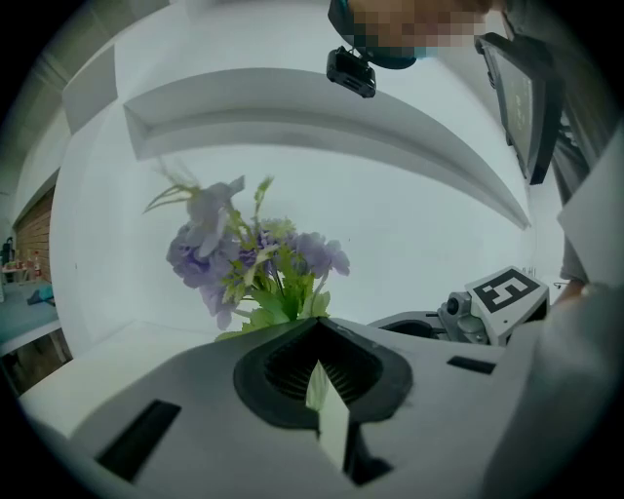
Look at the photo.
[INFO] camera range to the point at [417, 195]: 48 centimetres
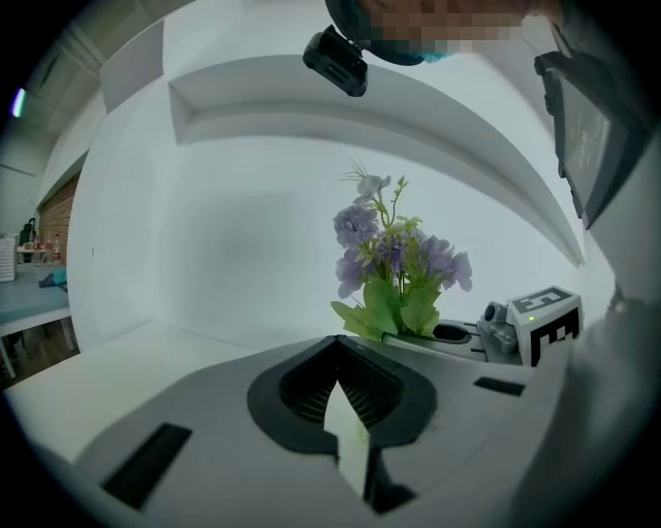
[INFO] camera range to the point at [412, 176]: 39 centimetres
